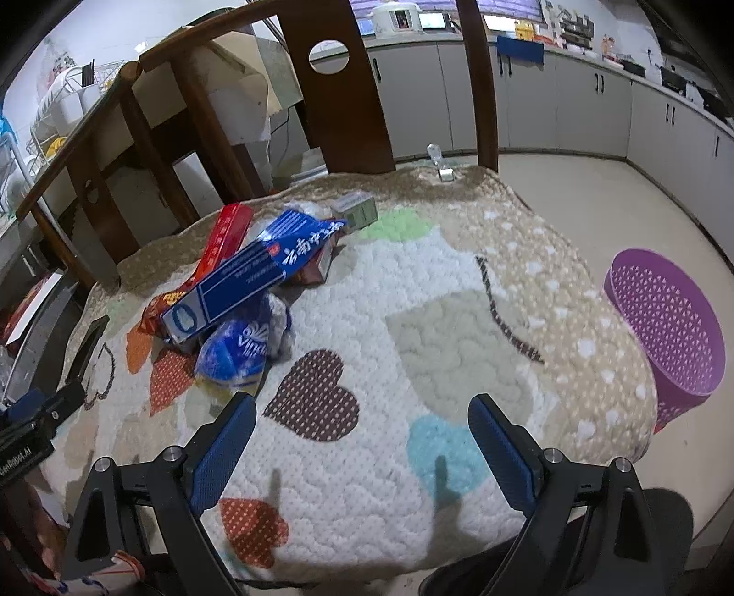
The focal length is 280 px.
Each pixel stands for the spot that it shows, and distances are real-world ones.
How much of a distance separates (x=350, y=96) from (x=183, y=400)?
1.288 feet

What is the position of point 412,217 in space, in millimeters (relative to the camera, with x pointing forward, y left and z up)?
(324, -62, 120)

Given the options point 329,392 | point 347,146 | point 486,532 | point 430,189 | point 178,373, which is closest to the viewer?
point 486,532

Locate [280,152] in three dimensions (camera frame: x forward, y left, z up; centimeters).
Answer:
(134.9, 45.3, 91.9)

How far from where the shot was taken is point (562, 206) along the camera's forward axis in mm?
953

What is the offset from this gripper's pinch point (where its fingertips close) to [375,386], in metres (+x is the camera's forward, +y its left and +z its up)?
(0.064, -0.009, -0.012)

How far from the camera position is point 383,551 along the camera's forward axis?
13.1 centimetres

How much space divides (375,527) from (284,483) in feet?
0.218

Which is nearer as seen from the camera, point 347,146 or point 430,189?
point 347,146

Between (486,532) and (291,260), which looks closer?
(486,532)

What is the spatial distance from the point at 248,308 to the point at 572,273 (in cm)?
28.0

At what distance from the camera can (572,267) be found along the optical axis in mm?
207

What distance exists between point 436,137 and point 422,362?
159.0 centimetres

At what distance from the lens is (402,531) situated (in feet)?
0.438

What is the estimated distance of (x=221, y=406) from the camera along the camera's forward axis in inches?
8.17

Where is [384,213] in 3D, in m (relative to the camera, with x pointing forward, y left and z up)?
(0.346, -0.030, 0.132)

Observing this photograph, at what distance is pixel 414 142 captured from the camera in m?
1.359

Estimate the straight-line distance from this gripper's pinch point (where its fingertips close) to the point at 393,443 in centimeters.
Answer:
5.8

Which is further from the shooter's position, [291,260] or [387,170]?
[387,170]

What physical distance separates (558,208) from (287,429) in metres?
1.309

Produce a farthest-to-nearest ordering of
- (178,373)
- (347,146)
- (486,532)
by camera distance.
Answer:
(347,146) → (178,373) → (486,532)

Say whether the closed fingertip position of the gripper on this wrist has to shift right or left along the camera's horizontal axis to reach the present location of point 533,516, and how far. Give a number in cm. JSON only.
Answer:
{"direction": "right", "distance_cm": 3.9}

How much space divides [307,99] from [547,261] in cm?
33.8

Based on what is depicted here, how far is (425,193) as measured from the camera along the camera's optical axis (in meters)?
0.357

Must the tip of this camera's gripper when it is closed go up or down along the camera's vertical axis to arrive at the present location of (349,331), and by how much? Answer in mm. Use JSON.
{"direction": "up", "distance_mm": 24}

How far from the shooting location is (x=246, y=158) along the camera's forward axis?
1.215 ft

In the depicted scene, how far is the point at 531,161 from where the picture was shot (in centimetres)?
125.4
